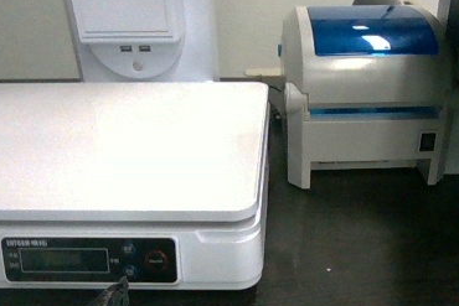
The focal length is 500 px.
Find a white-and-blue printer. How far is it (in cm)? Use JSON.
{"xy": [365, 93], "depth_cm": 49.8}
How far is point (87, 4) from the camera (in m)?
0.592
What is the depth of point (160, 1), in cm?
59.1
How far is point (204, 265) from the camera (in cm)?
37.6
